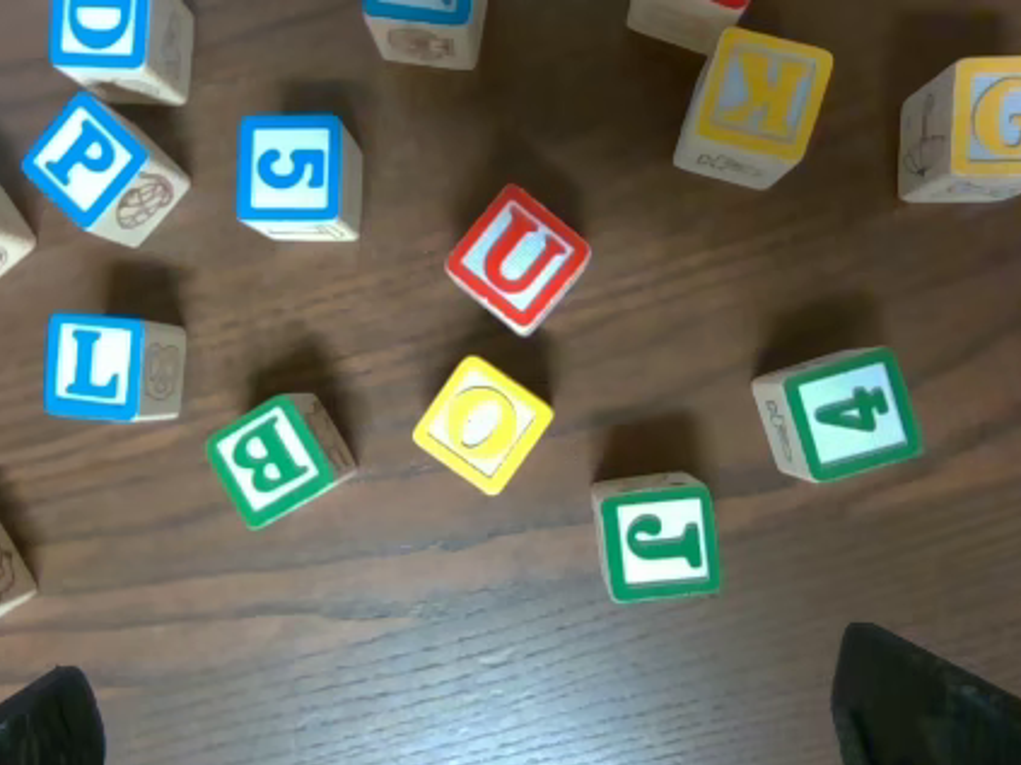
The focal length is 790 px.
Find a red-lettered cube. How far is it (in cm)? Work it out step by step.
Location: (515, 264)
Endpoints: (482, 305), (554, 217)
Apparent span = √((554 − 482)² + (305 − 217)²) = 114 px
Physical span ≈ 3.1 cm
Depth = focal length × physical span / apparent span = 790 × 3.1 / 114 = 21.5 cm
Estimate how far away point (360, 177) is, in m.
0.247
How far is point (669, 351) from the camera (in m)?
0.243
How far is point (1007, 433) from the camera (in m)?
0.234
